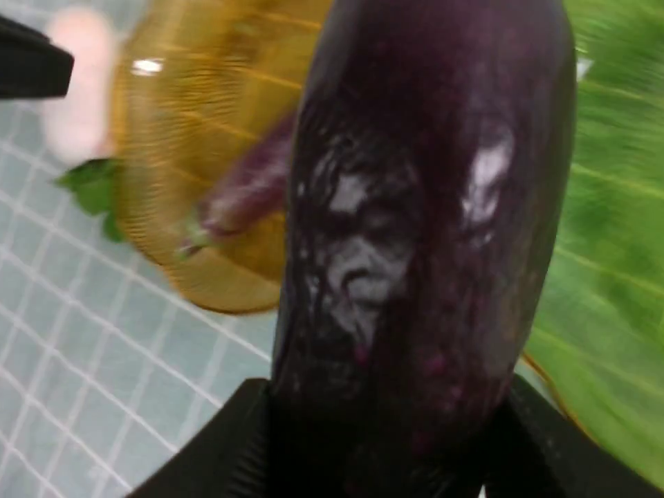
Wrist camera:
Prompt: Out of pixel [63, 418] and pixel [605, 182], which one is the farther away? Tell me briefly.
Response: Ranking pixel [63, 418] and pixel [605, 182] by depth, the farther comes out as pixel [63, 418].

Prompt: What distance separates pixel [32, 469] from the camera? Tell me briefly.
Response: The depth of pixel [32, 469] is 47.9cm.

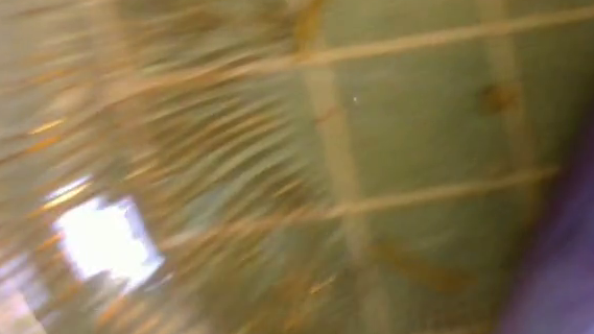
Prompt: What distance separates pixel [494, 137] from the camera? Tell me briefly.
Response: The depth of pixel [494, 137] is 24.2cm.

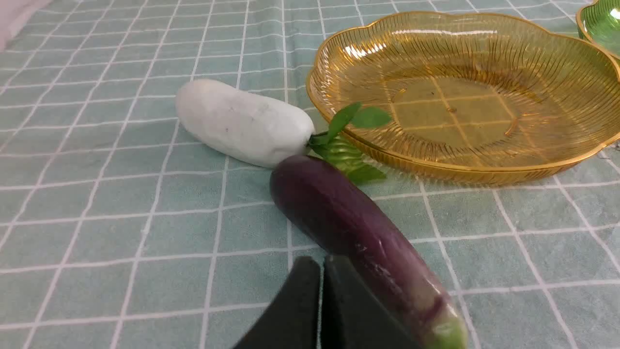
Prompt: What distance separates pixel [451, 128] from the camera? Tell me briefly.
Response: The depth of pixel [451, 128] is 36.0cm.

